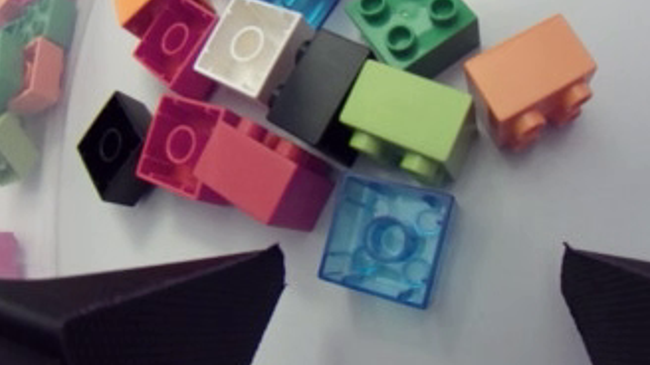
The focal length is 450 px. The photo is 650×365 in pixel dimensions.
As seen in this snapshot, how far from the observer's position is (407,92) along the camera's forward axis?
0.115m

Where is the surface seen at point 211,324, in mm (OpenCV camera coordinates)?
(-22, 26, 78)

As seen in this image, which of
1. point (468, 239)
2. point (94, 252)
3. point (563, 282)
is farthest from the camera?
point (94, 252)

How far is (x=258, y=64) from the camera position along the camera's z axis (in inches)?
5.76

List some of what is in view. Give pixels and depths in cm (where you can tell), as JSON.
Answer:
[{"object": "orange brick", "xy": [530, 78], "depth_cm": 10.3}, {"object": "clear blue brick", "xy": [391, 235]}, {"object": "lime brick", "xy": [407, 118], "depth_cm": 11.4}]

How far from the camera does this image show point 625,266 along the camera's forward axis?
0.072 m

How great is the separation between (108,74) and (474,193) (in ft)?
0.596

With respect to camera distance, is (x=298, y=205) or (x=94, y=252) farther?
(x=94, y=252)

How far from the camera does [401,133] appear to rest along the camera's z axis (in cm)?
11.3

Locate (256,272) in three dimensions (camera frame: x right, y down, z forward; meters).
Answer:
(-0.016, 0.020, 0.098)

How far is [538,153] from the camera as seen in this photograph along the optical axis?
5.08 inches

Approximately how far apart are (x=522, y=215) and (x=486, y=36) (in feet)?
0.204

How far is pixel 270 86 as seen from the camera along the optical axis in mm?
143

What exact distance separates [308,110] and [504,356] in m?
0.095

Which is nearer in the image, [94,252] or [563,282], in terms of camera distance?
[563,282]

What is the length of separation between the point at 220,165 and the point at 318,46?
45mm

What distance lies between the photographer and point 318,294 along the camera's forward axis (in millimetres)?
148

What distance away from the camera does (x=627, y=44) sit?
12.2 cm
